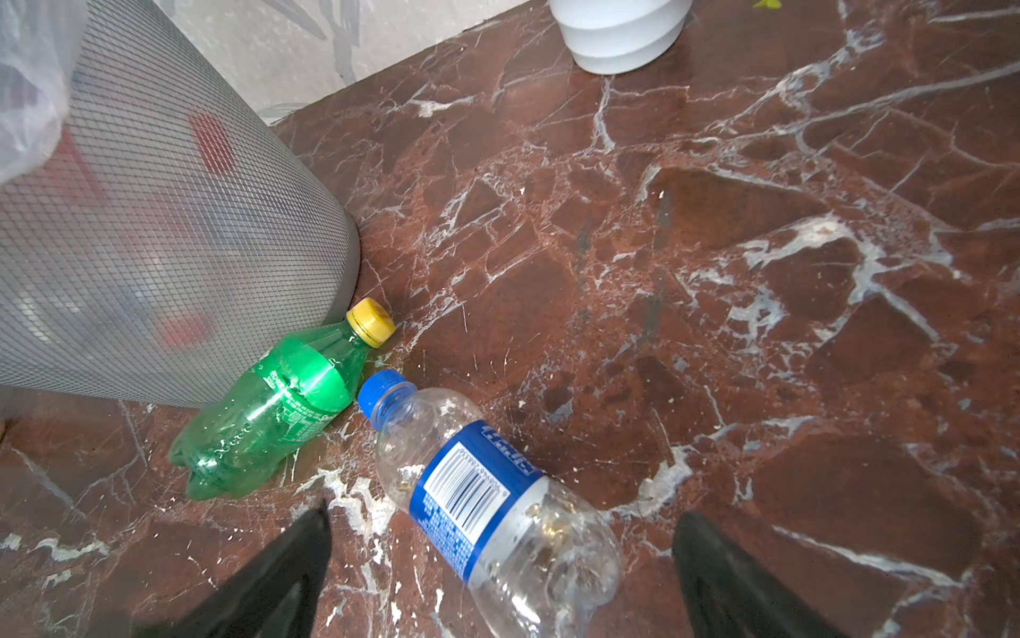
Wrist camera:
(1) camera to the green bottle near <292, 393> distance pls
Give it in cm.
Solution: 22.1
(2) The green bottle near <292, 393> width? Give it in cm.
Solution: 5.8
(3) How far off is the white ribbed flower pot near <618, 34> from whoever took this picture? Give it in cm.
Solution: 26.0
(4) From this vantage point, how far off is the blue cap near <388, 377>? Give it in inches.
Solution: 8.4
